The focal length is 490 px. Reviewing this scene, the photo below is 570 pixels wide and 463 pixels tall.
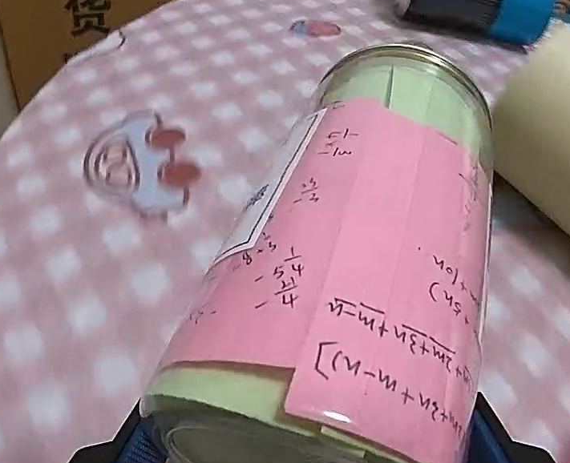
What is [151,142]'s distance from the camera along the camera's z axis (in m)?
0.212

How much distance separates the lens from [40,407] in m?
0.129

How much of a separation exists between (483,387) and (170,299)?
0.108 metres

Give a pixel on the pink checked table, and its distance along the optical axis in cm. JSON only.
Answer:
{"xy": [55, 268], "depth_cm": 16.2}

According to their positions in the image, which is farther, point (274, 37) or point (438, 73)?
point (274, 37)

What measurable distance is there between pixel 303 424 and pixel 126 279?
0.363 feet

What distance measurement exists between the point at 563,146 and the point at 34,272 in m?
0.195

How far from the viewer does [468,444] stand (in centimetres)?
8.5

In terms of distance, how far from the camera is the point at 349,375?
2.87 inches

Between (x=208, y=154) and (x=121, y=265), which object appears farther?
(x=208, y=154)

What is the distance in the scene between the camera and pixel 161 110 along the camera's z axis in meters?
0.229

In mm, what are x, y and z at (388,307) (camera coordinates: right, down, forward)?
(18, 13, 82)

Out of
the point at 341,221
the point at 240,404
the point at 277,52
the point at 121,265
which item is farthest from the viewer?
the point at 277,52

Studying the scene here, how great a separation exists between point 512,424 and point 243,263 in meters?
0.108

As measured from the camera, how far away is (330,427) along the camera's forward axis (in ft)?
0.225

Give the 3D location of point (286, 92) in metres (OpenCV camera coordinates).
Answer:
(0.000, -0.072, 0.247)

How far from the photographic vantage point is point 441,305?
8.7cm

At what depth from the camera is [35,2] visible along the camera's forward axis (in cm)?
85.4
